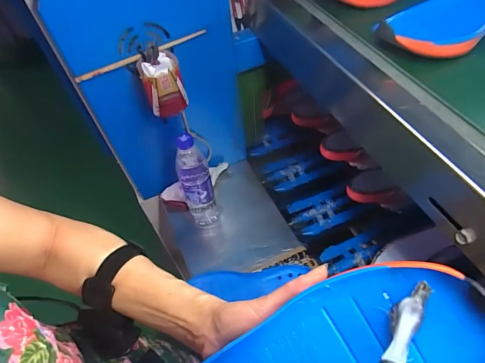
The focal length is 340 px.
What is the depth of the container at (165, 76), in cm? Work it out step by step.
Opposite edges: (149, 42), (172, 117)
True size ≈ 13.2 cm
Apparent size = √((172 - 149)² + (117 - 42)²) = 78 px
Depth = focal length × true size / apparent size = 340 × 13.2 / 78 = 57.5 cm
